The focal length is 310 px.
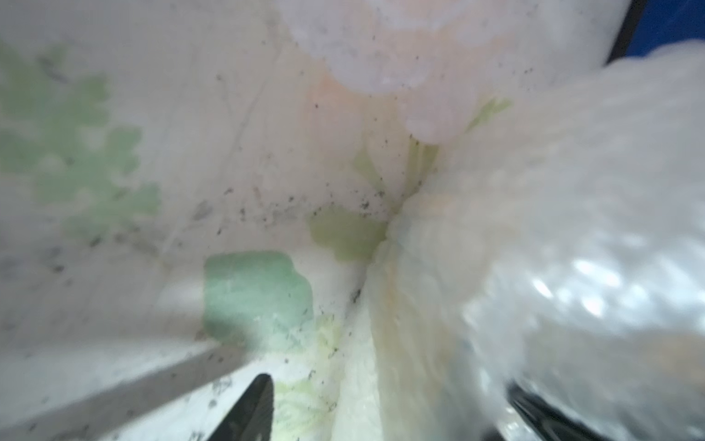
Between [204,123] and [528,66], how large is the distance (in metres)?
0.13

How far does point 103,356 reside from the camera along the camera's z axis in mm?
69

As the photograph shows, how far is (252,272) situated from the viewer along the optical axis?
85 millimetres

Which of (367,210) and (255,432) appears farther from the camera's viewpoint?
(367,210)

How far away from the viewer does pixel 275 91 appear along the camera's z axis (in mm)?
70

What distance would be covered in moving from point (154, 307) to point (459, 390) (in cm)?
7.9

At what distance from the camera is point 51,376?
65 millimetres

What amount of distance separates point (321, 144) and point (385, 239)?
0.04m

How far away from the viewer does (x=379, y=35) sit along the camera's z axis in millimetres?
80

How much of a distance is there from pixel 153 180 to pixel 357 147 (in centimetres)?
5.2

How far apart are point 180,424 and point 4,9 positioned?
95 mm

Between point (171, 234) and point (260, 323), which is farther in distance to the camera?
point (260, 323)

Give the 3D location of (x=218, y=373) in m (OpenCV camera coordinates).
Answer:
(-0.039, 0.042, 0.092)

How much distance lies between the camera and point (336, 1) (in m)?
0.07

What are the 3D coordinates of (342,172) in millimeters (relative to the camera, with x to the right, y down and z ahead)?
(-3, -13, 91)

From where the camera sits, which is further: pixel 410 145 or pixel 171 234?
pixel 410 145

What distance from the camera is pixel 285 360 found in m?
0.11

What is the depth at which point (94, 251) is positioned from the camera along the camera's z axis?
0.06 meters

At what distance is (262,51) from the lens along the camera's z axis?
0.214 ft

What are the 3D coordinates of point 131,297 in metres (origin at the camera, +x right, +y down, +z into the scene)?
(-0.048, 0.016, 0.069)

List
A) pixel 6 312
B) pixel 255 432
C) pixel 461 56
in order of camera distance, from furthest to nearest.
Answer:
pixel 461 56 > pixel 255 432 > pixel 6 312

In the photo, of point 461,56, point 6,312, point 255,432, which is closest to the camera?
point 6,312
